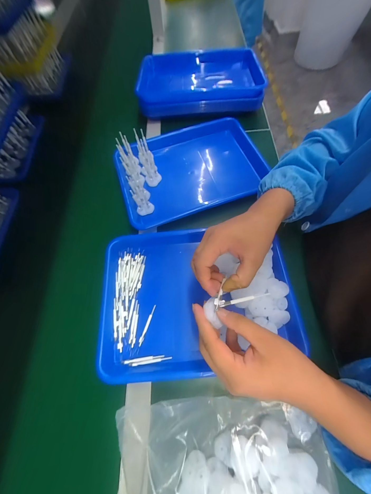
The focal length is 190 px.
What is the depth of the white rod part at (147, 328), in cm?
33.4
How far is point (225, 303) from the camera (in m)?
0.229
